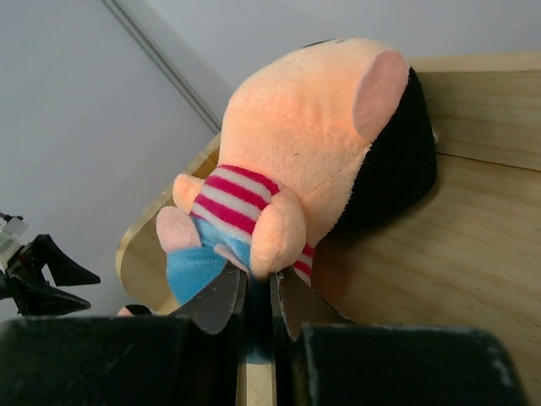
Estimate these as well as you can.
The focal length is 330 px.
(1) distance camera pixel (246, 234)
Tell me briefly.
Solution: Roughly 4.5 inches from the viewpoint.
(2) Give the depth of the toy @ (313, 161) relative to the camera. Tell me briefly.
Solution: It's 5.1 inches away.
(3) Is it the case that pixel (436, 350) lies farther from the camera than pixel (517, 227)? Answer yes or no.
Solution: no
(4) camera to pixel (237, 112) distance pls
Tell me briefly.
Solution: It's about 5.4 inches away.
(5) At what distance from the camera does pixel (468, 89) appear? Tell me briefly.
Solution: Roughly 5.6 inches from the viewpoint.
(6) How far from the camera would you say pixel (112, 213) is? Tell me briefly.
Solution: Close to 36.5 inches.
